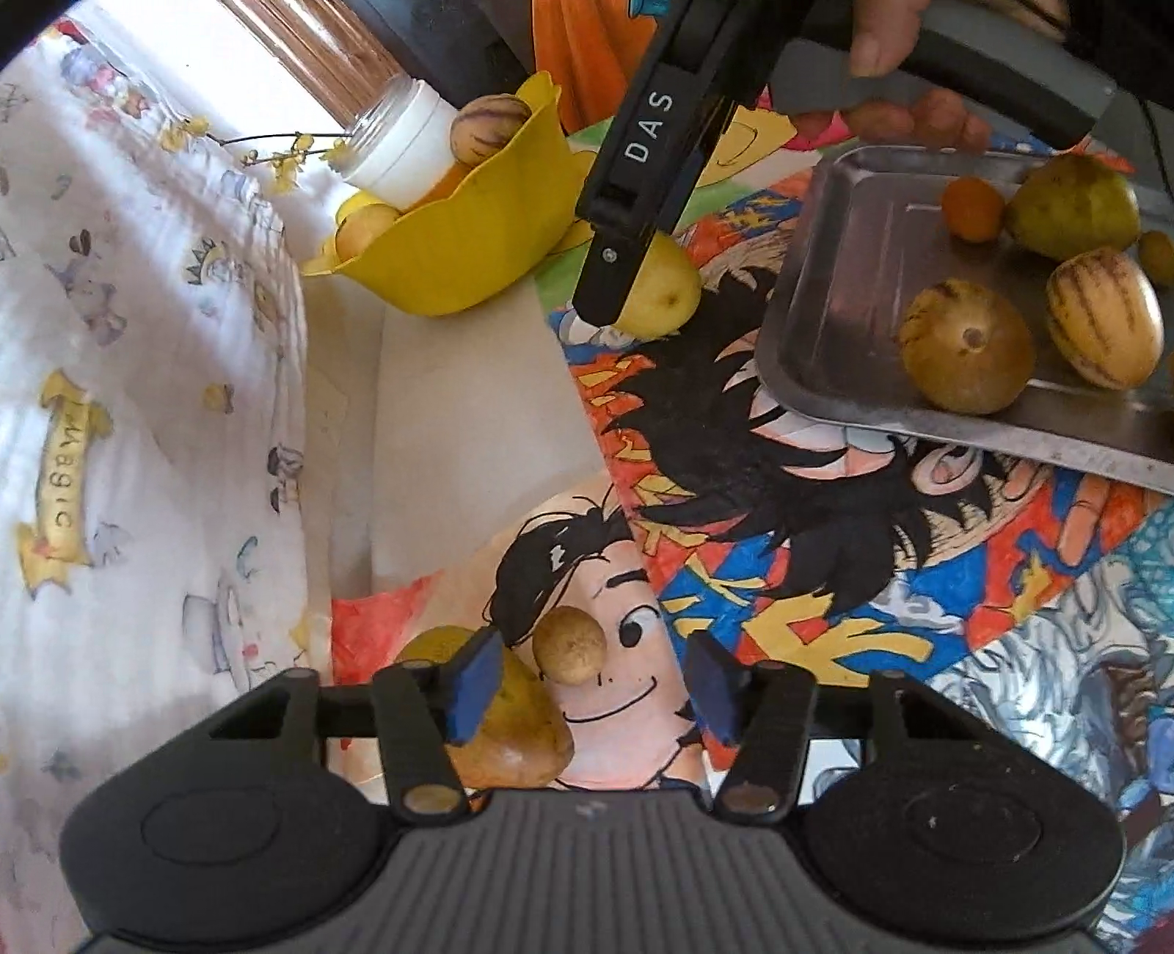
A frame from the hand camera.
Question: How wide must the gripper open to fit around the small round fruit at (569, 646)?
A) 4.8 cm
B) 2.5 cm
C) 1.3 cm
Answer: B)

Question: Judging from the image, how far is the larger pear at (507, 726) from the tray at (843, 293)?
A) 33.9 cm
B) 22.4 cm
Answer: B)

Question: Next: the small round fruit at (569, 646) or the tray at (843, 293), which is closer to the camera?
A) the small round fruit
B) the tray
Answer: A)

